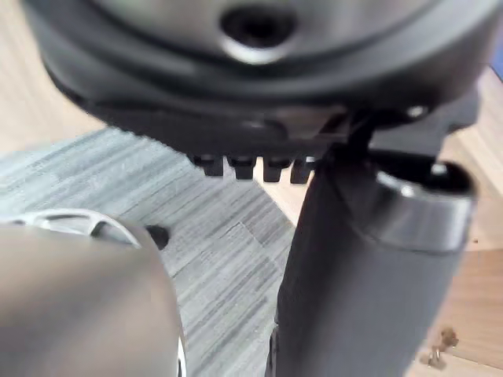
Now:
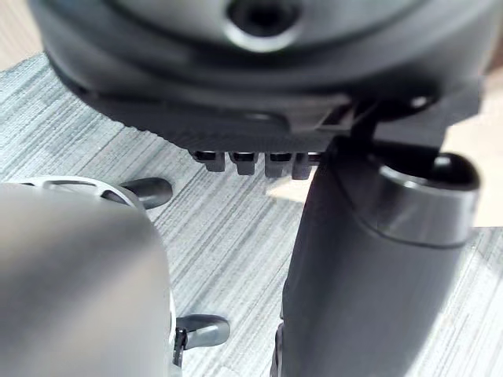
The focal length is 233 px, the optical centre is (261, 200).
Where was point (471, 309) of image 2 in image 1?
out of view
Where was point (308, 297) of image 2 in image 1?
on the gripper
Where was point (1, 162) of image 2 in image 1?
out of view
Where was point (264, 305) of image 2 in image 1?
out of view
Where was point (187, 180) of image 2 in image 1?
[179, 268]
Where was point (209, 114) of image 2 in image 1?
on the gripper
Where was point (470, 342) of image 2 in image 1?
out of view
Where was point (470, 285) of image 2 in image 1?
out of view
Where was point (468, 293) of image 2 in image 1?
out of view
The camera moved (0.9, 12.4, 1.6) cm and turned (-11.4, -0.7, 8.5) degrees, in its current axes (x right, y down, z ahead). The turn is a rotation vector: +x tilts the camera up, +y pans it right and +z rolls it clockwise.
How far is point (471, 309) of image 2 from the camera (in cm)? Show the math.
In image 1: out of view, so can't triangulate
Depth ≈ 76.1 cm
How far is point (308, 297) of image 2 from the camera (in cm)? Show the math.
In image 1: it moves with the camera, so can't triangulate
Depth ≈ 5.8 cm
